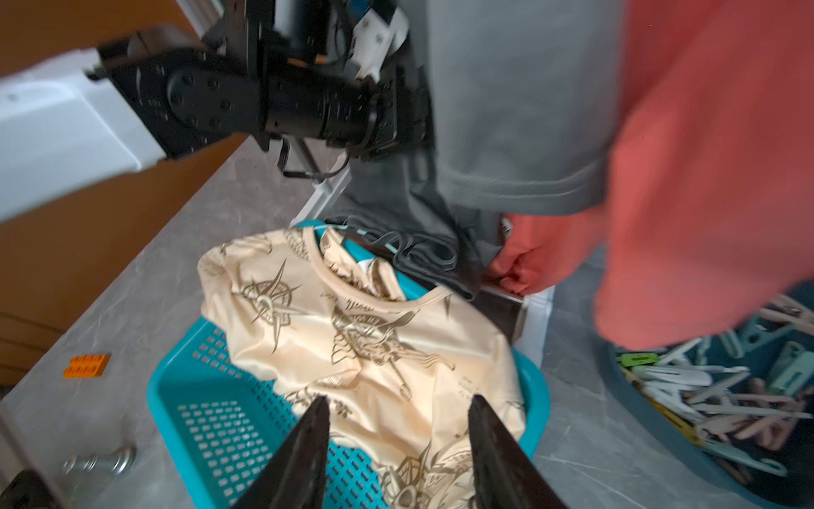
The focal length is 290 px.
Left or right: where is the teal basket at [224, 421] relative to the jaws? Left.
Quick check: fingertips to the teal basket, along the approach axis, how far? Approx. 14.9 centimeters.
how far is the teal basket off the gripper line vertically in the hand cam Down 22.9 centimeters.
